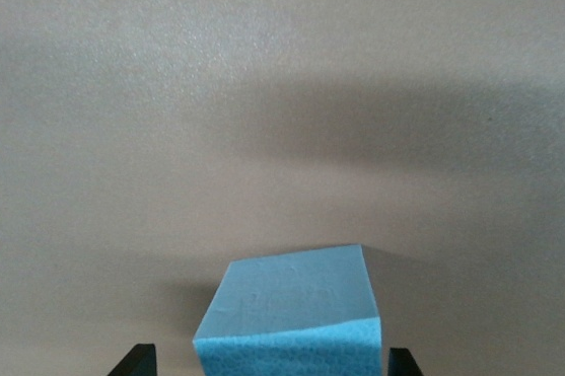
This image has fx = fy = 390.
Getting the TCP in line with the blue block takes 0.008 m to the right and 0.029 m up.
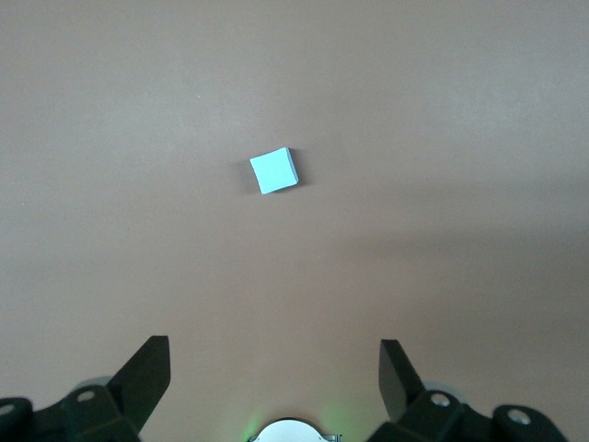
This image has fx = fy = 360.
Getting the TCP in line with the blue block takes 0.026 m to the left and 0.112 m up.
